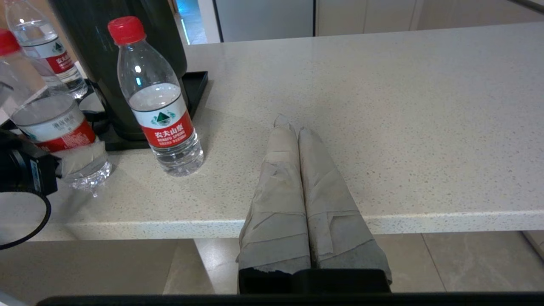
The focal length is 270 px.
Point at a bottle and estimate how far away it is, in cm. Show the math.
Position in the image: (146, 75)
Opposite edges: (116, 18), (193, 172)
Size in the image = sqrt((193 - 116)**2 + (172 - 18)**2) = 172 px
True size ~ 20.2 cm
Depth = focal length * true size / size in the image = 270 * 20.2 / 172 = 31.7 cm
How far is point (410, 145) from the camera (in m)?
0.396
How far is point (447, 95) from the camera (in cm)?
48.3
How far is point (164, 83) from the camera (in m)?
0.303
